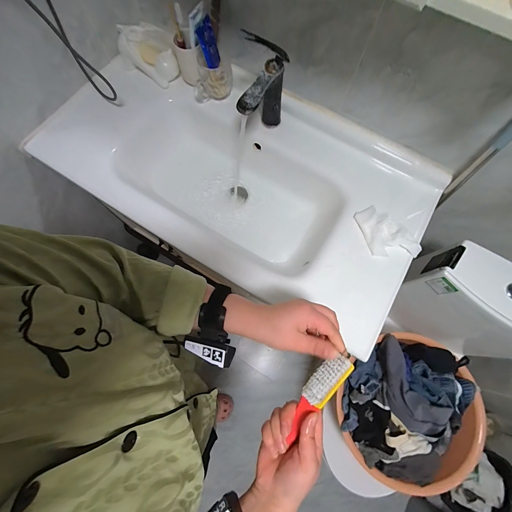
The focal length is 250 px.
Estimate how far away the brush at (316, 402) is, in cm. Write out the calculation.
Opposite edges: (352, 362), (286, 443)
Actual size across the line of sight ≈ 13.8 cm
Apparent size = √((352 − 286)² + (443 − 362)²) = 104 px
Depth = focal length × actual size / apparent size = 250 × 13.8 / 104 = 33.2 cm
